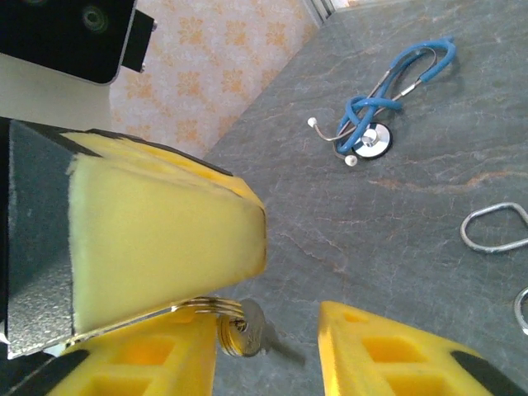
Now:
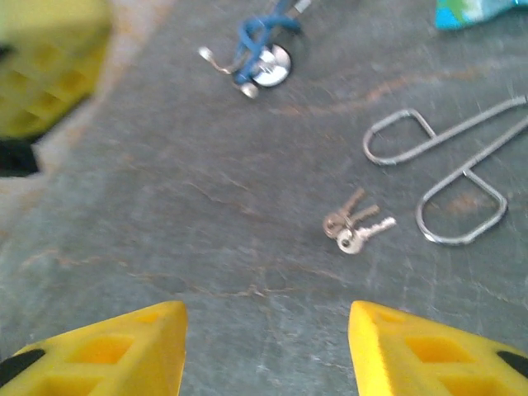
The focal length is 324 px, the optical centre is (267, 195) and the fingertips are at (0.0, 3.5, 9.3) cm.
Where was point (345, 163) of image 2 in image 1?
[440, 243]
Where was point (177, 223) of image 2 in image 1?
[273, 270]
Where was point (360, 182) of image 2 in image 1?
[455, 264]
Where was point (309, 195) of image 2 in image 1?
[402, 267]
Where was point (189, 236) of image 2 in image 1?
[283, 283]
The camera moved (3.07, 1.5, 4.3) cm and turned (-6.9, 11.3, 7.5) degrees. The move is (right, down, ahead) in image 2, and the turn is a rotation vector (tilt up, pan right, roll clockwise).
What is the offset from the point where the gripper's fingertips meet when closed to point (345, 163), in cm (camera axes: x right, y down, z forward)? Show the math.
Match in image 1: (440, 243)
Lens distortion: small, but the shift is too small to rely on once the turn is undone
Depth by eye ≈ 24.6 cm
Right of the camera = (x − centre x) × depth / focal length = (345 − 267) × 24.6 / 324 = 5.9 cm
Down from the camera = (y − centre y) × depth / focal length = (163 − 195) × 24.6 / 324 = -2.4 cm
Offset = (right, down, depth) − fingertips = (5.9, -2.4, 24.6) − (0.0, 3.5, 9.3) = (5.9, -5.9, 15.3) cm
Between the fingers? no
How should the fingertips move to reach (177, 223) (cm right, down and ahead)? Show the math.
Match in image 1: (273, 270)
Lens distortion: small
Without the rotation = (273, 270) rotated by (6.9, -11.3, -7.5) degrees = (216, 233)
Disparity in x = 216 − 177 = 39 px
Pixels from centre = 216 − 267 = -51 px
Depth = (focal length × move right − pixels from centre × move ahead) / disparity = (324 × 3.07 − (-51) × 4.3) / 39 = (994.68 − (-219.3)) / 39 = 1213.98 / 39 = 31.1 cm
Right of the camera = (x − centre x) × depth / focal length = (177 − 267) × 31.1 / 324 = -8.6 cm
Down from the camera = (y − centre y) × depth / focal length = (223 − 195) × 31.1 / 324 = 2.7 cm
Offset = (right, down, depth) − fingertips = (-8.6, 2.7, 31.1) − (0.0, 3.5, 9.3) = (-8.6, -0.8, 21.8) cm
Between the fingers? no
